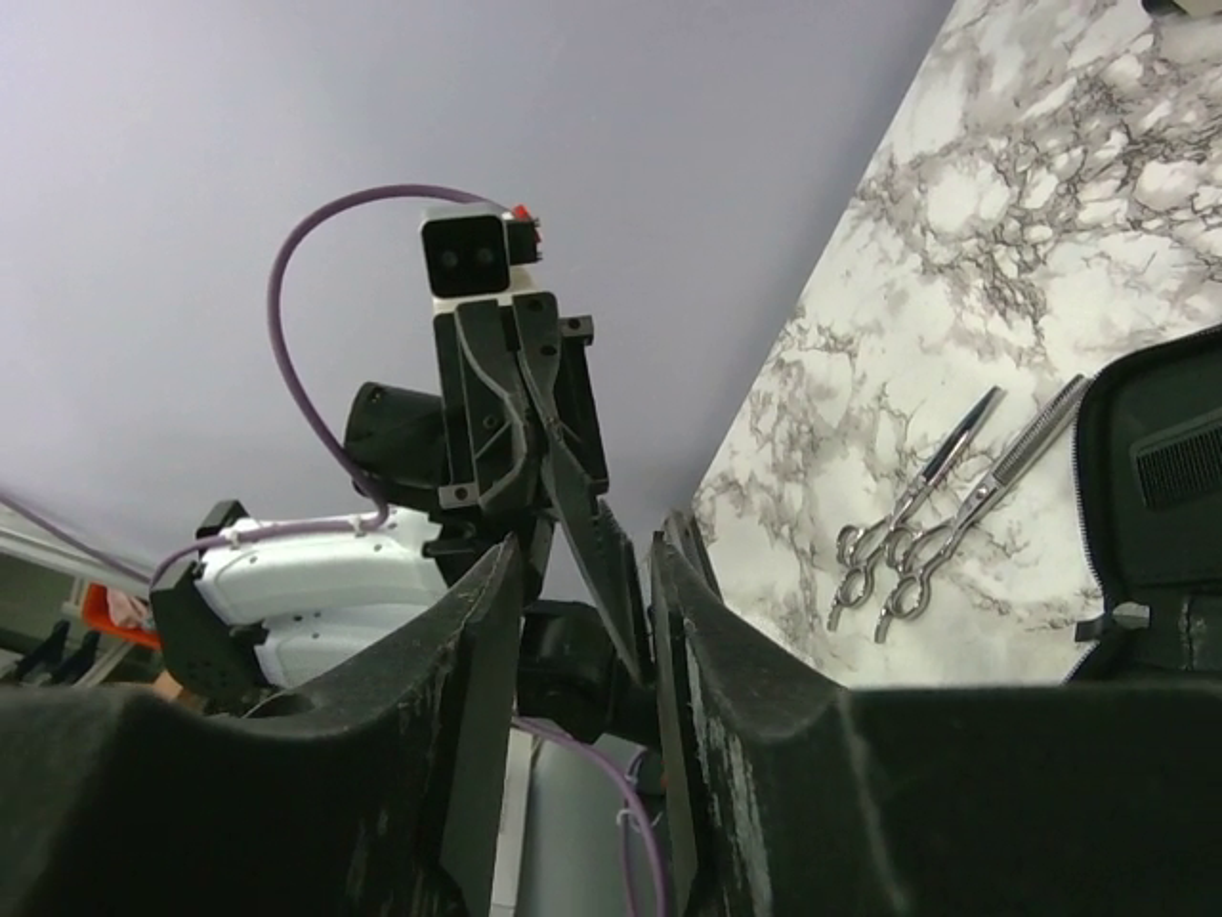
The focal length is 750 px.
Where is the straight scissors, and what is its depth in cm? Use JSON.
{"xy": [936, 545], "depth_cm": 39.4}
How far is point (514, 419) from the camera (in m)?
0.30
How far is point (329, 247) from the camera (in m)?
0.72
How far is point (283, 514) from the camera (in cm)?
81.9
